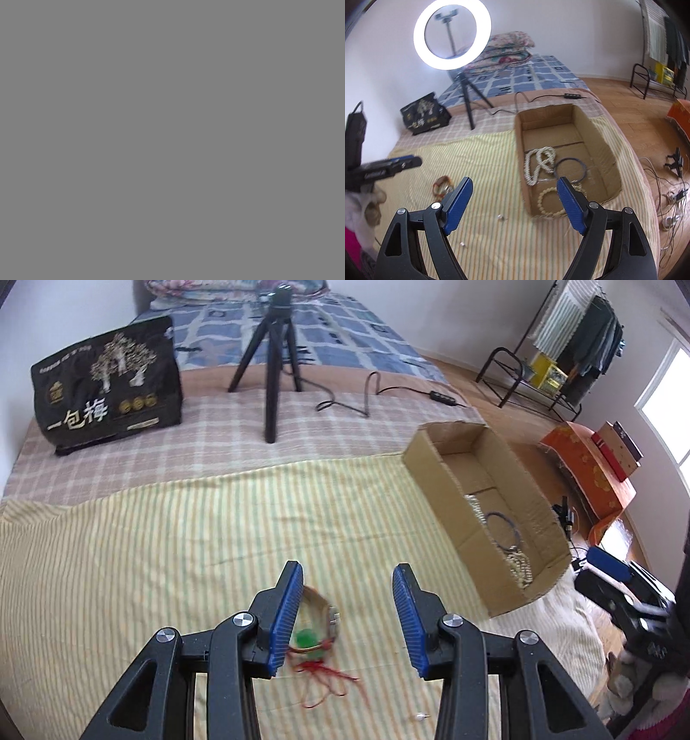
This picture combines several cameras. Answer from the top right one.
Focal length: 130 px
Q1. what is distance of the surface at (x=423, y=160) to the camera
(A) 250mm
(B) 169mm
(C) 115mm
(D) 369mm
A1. (D) 369mm

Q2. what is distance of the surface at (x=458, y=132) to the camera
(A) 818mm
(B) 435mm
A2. (B) 435mm

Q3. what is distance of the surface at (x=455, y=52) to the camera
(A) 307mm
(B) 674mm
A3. (A) 307mm

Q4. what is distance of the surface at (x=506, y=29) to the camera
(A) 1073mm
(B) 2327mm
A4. (A) 1073mm

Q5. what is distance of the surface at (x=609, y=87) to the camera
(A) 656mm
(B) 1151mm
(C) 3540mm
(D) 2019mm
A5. (B) 1151mm

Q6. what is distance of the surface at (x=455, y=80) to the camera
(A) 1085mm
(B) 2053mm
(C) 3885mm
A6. (A) 1085mm

